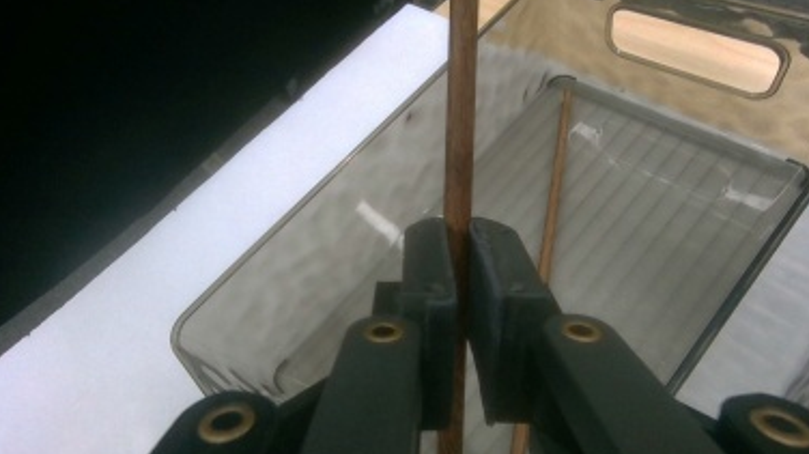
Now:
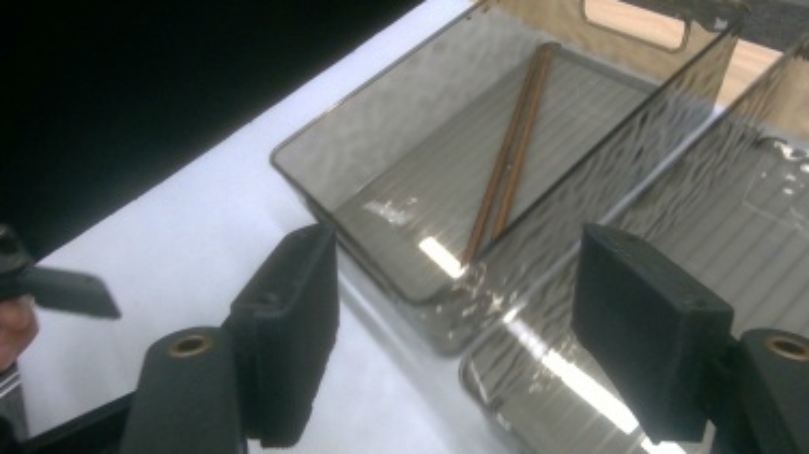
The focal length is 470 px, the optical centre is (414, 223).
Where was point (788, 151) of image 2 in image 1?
out of view
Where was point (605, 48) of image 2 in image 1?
[644, 85]
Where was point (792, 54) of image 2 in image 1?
out of view
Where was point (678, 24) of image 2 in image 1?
[765, 57]
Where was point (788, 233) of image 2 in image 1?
out of view
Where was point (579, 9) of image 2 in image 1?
[605, 35]
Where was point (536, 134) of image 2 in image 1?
[563, 223]
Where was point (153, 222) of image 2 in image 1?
[50, 374]
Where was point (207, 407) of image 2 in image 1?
on the gripper
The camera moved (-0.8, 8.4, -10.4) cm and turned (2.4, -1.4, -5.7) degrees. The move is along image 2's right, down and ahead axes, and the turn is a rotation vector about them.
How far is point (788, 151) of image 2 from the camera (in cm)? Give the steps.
Match in image 1: out of view, so can't triangulate
Estimated depth ≈ 28.8 cm
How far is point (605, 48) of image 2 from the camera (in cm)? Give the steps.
Match in image 1: (644, 85)
Lens distortion: small
With the camera's turn undone = (644, 85) rotated by (-2.4, 1.4, 5.7) degrees = (668, 129)
Parallax in y = 129 - 48 = 81 px
Pixels from centre = 129 - 223 = -94 px
Depth = (focal length · move down - pixels from centre · move ahead) / parallax = (470 · 8.4 - (-94) · (-10.4)) / 81 = (3948 - 977.6) / 81 = 2970.4 / 81 = 36.7 cm
